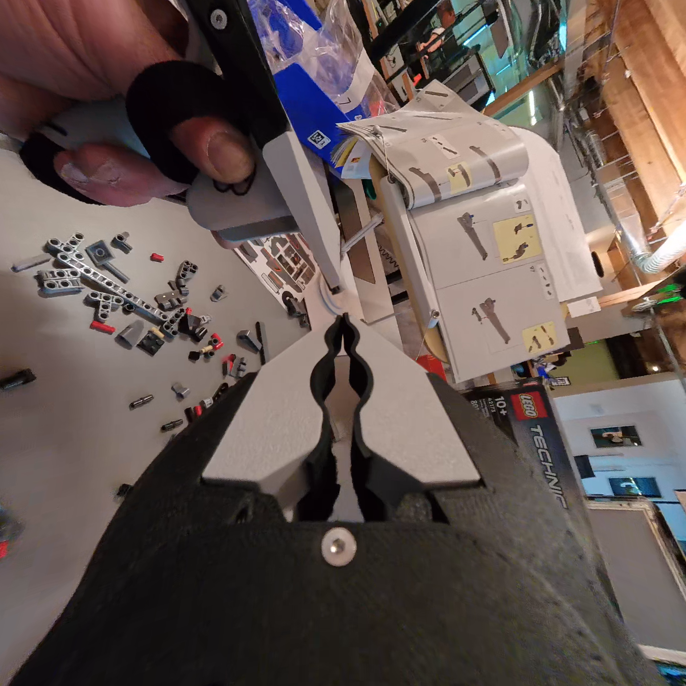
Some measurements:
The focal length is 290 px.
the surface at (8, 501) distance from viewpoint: 7.0 inches
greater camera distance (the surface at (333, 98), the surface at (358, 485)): the surface at (333, 98)
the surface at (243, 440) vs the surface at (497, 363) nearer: the surface at (243, 440)
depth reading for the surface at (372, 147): 15.9 inches
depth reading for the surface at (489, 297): 16.2 inches
